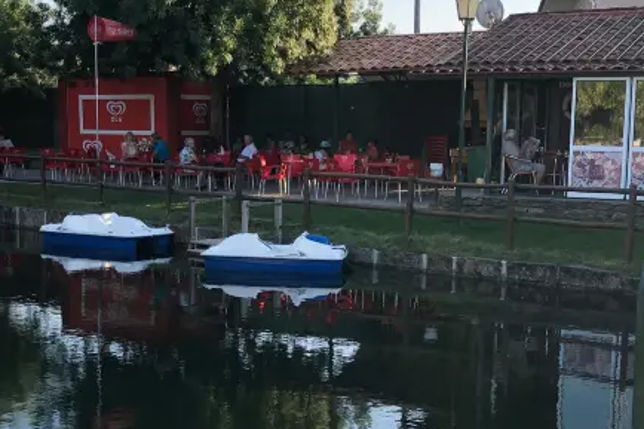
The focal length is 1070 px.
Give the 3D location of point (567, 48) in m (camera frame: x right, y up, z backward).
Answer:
(4.44, 3.00, -19.81)

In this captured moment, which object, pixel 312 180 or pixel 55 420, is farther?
pixel 312 180

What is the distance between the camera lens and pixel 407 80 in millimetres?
24120

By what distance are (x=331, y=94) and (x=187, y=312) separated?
1213 cm

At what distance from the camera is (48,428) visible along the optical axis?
9214mm

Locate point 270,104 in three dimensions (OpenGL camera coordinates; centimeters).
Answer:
(-126, 268, -2643)

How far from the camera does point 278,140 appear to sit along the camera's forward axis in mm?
25769

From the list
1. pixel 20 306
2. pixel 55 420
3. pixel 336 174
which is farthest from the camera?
pixel 336 174

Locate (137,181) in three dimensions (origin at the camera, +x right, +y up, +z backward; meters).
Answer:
(-3.92, 0.69, -22.73)

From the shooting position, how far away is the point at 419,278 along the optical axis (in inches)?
651

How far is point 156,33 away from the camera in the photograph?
24.2 metres

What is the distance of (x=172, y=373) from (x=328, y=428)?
2.40 meters

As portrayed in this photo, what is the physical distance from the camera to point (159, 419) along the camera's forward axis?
9.56m

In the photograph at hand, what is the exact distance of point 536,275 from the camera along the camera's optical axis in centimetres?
1578

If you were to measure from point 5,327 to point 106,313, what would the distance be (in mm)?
1400

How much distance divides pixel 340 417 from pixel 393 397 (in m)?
0.93

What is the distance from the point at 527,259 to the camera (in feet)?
52.6

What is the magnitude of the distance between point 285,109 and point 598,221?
1084 centimetres

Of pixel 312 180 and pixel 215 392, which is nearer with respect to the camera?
pixel 215 392

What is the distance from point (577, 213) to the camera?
18.2m

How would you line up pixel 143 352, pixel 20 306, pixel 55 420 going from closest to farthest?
1. pixel 55 420
2. pixel 143 352
3. pixel 20 306

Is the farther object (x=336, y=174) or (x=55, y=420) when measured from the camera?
(x=336, y=174)

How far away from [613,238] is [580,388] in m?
6.23
